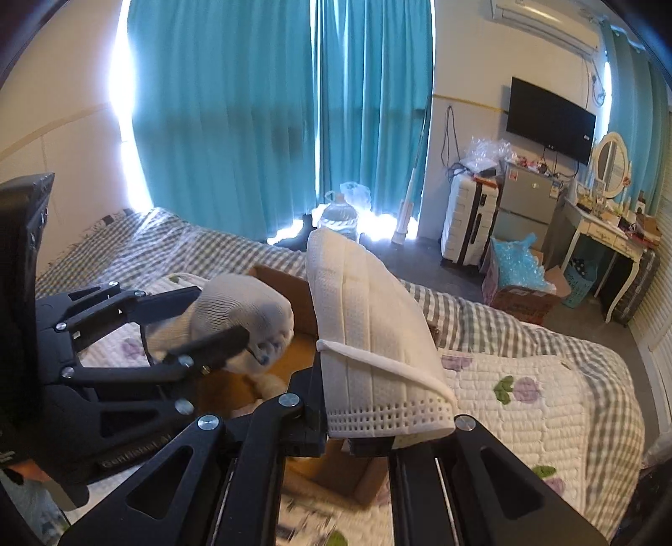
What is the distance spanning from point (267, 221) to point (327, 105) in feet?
3.553

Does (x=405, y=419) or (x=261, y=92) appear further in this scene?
(x=261, y=92)

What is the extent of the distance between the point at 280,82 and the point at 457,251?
164.2cm

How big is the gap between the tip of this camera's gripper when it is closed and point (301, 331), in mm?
230

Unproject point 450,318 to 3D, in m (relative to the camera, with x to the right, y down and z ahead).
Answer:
(0.185, 0.058, 0.384)

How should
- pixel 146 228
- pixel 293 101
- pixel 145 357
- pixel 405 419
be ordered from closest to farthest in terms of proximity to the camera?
pixel 405 419 → pixel 145 357 → pixel 146 228 → pixel 293 101

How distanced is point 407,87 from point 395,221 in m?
1.122

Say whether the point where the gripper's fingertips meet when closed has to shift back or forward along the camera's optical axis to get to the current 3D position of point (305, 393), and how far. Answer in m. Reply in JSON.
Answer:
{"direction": "back", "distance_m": 0.044}

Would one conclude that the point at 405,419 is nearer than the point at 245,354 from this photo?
Yes

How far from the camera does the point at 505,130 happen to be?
4.191 ft

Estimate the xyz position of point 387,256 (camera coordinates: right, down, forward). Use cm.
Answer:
(37.3, -18.0, 181.4)

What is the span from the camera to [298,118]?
1626 mm

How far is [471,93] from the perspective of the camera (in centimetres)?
125.3

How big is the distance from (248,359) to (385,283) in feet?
0.345

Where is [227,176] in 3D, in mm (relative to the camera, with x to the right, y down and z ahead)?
(-599, -586, 1260)

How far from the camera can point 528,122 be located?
112.0cm

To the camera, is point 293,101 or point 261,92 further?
point 293,101

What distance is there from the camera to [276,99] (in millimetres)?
1352

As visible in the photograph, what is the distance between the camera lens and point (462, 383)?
11.69 inches

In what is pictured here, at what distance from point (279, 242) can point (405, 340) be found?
1.871 meters

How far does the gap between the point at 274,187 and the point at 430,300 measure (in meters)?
1.534

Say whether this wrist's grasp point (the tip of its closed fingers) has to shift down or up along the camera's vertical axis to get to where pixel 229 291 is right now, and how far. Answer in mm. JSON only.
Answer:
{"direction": "up", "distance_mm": 31}

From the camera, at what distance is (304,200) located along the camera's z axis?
80.73 inches

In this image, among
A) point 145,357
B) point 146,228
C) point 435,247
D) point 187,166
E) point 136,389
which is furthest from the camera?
point 435,247

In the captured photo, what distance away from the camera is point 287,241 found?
73.01 inches

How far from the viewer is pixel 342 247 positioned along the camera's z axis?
9.4 centimetres

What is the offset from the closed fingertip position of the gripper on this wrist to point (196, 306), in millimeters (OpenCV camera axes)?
(-89, -21, 18)
